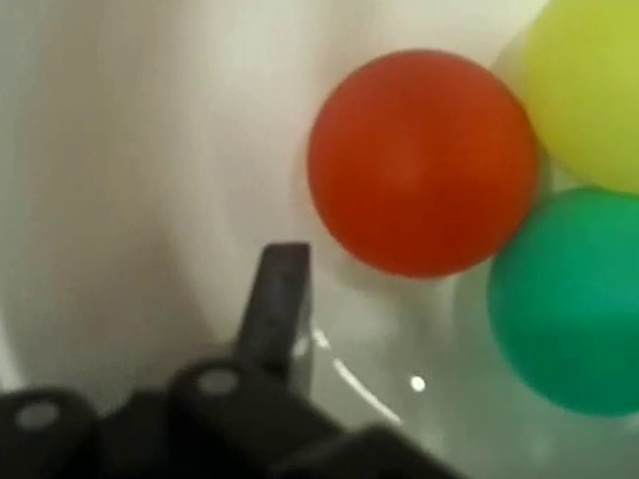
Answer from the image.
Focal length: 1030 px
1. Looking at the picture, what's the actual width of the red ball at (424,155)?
1.5in
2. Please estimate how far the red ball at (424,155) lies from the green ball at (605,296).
1.5in
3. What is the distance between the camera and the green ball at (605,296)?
6.7in
